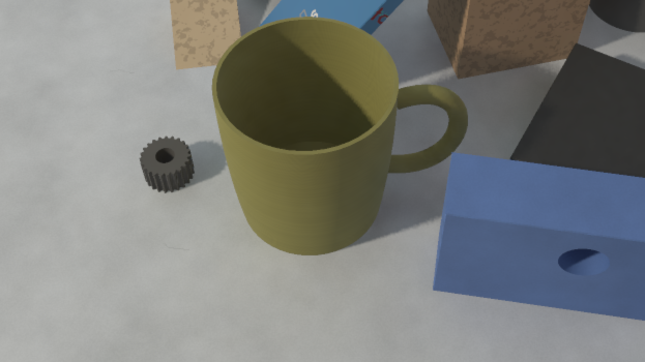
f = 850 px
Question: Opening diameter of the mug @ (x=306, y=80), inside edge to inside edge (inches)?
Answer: 3.2

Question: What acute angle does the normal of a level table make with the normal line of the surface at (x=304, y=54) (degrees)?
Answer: 89

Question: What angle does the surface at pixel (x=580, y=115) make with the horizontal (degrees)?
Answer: 0

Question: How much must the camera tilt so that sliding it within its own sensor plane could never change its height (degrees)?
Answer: 36

